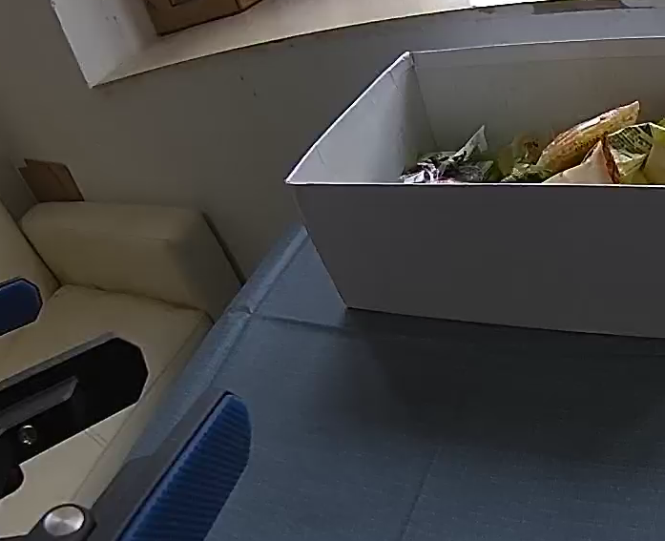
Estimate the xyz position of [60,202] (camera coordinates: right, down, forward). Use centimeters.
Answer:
(-65.5, -14.3, 128.4)

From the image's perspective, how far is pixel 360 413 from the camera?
0.384 meters

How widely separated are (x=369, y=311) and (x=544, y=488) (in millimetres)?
202

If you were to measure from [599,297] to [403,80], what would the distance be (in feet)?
0.916

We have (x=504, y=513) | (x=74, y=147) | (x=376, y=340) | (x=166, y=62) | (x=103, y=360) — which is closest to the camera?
(x=103, y=360)

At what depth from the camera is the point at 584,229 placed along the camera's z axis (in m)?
0.295

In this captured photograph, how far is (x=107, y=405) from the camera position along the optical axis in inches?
5.58

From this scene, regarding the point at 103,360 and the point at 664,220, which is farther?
the point at 664,220

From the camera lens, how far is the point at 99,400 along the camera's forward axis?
0.140 m

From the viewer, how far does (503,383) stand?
35.3 cm

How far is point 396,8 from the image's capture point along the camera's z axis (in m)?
0.612

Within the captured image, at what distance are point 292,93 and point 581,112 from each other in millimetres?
388

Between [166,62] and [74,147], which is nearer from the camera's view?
[166,62]

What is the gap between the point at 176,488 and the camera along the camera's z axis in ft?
0.291

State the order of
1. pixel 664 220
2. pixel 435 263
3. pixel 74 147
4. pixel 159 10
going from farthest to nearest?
pixel 74 147, pixel 159 10, pixel 435 263, pixel 664 220

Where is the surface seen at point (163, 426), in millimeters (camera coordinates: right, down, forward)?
(-140, 123, 448)

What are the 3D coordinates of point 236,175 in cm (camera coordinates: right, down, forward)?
(-15.2, -14.3, 89.3)

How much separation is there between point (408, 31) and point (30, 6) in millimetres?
737

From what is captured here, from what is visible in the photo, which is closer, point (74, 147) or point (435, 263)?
point (435, 263)

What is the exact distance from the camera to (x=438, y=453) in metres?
0.337

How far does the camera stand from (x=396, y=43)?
600mm

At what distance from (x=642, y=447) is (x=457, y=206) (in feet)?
0.572

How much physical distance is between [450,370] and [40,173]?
1.222m
